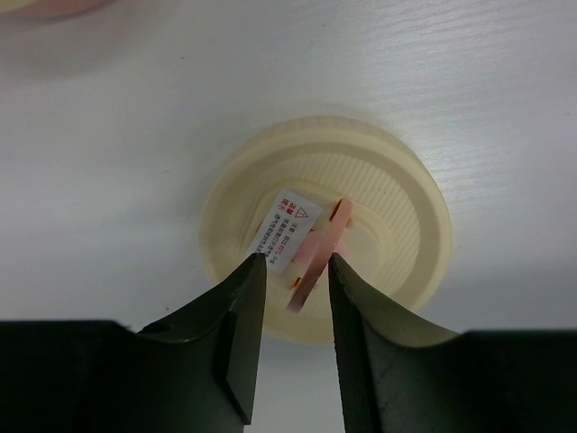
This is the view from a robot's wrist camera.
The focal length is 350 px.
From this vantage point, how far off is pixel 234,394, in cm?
~7.3 cm
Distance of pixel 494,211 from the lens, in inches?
~6.6 in
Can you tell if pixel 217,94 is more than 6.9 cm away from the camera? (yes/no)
yes
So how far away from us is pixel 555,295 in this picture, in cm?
~18.6 cm
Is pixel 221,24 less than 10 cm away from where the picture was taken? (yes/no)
no
